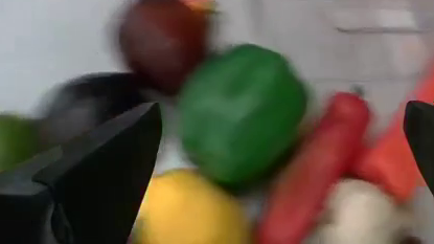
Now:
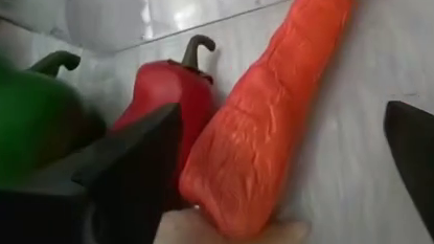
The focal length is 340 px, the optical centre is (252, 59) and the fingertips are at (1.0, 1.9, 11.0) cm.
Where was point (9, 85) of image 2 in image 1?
[291, 87]
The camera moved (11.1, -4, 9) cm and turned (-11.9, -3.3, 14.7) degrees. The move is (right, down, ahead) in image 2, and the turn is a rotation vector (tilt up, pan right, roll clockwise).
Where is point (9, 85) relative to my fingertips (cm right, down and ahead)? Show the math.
Match in image 1: (291, 87)
Lens distortion: small
Without the rotation = (291, 87) rotated by (11.9, 3.3, -14.7) degrees = (308, 3)
Shift in x = 308 − 9 = 299 px
Pixels from centre = 308 − 252 = 56 px
Depth = (focal length × move right − pixels from centre × move ahead) / shift = (340 × 11.1 − 56 × 9) / 299 = (3774 − 504) / 299 = 3270 / 299 = 10.9 cm
Right of the camera = (x − centre x) × depth / focal length = (9 − 252) × 10.9 / 340 = -7.8 cm
Down from the camera = (y − centre y) × depth / focal length = (85 − 59) × 10.9 / 340 = 0.8 cm
From the fingertips = (right, down, depth) − fingertips = (-7.8, 0.8, 10.9) − (1.0, 1.9, 11.0) = (-8.8, -1.1, -0.1) cm
If I closed now, would that point be between the fingertips? no
